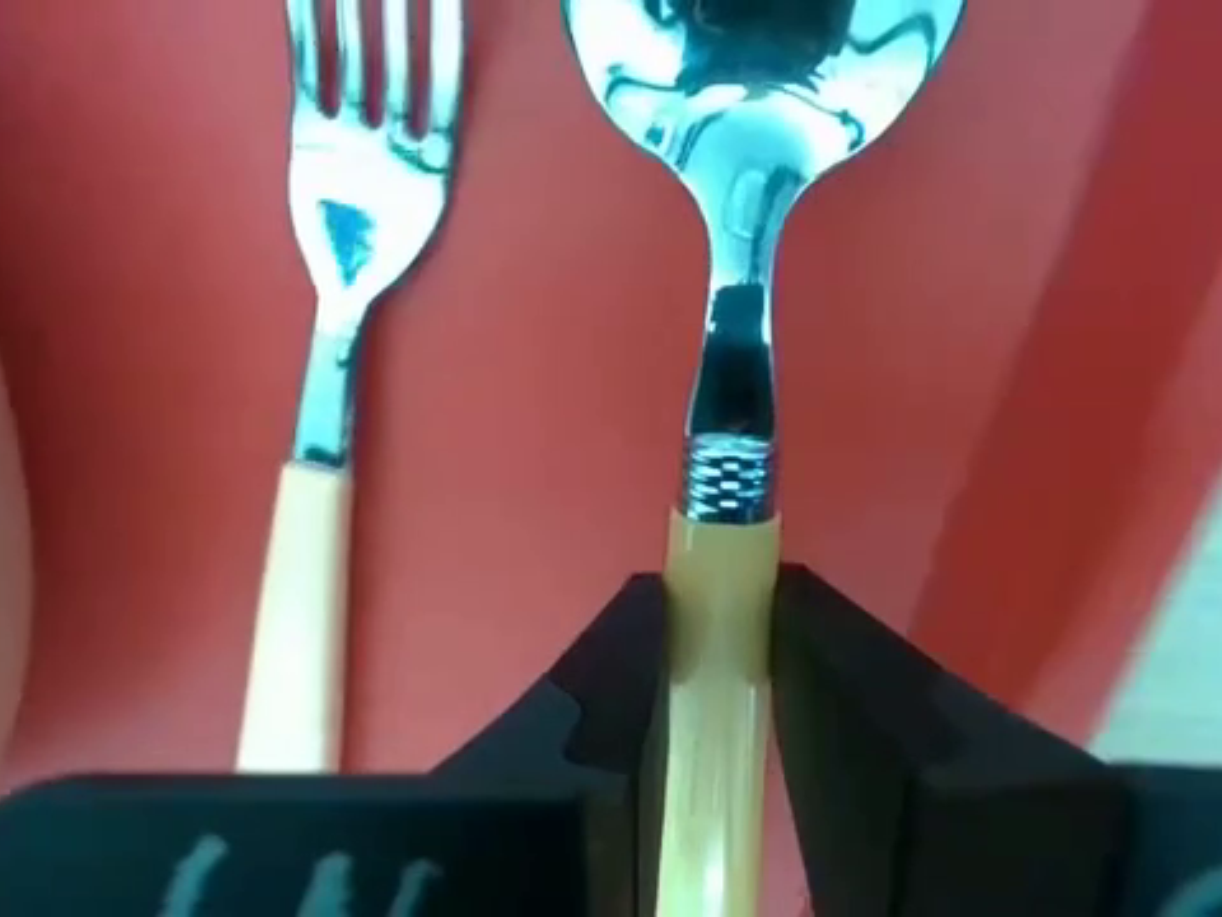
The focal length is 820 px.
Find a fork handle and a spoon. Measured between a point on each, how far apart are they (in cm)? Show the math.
Fork handle: at (296, 671), depth ~ 13.3 cm
Spoon: at (754, 87), depth ~ 9.2 cm
Difference in the image plane ~ 10.2 cm
Depth difference = 13.3 - 9.2 = 4.1 cm
Distance = sqrt(difference in the image plane**2 + depth difference**2) = sqrt(10.2**2 + 4.1**2) = 11.0 cm
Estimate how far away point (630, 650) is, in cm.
7.9
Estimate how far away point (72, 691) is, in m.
0.158
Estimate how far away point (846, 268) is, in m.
0.108
